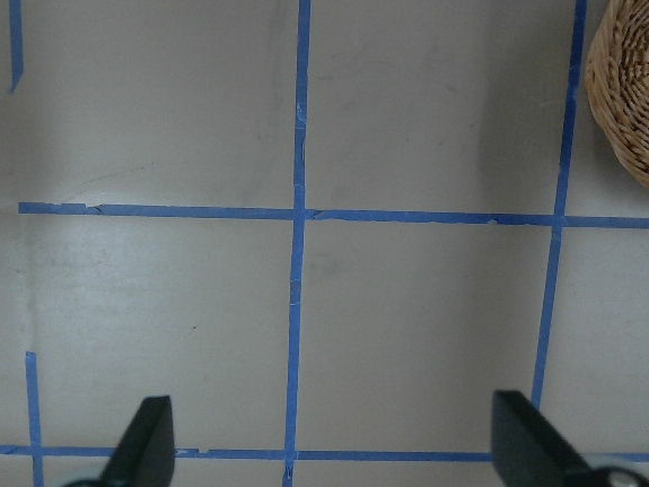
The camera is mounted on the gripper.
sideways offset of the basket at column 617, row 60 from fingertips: right: 0.225 m
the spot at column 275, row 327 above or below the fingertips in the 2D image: above
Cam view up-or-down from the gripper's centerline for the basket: up
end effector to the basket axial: 0.239 m
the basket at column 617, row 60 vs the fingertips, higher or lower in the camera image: higher
